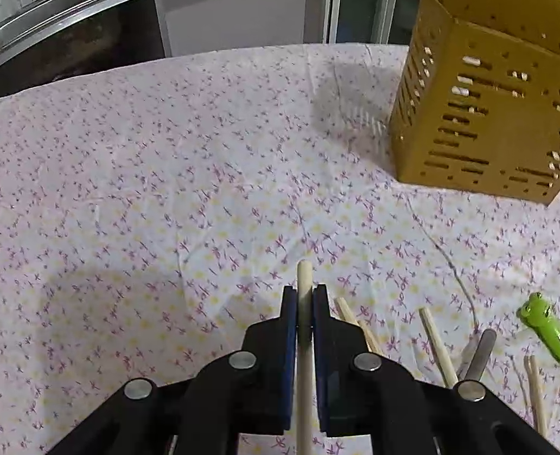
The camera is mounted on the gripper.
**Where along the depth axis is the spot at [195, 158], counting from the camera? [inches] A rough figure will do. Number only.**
9

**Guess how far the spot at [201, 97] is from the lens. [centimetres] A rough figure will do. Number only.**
29

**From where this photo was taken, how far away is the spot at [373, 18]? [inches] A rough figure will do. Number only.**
46

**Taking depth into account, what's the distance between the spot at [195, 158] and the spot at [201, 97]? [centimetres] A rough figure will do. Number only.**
8

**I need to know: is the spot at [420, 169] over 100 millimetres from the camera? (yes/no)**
Yes.

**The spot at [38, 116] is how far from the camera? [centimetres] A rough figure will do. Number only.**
28

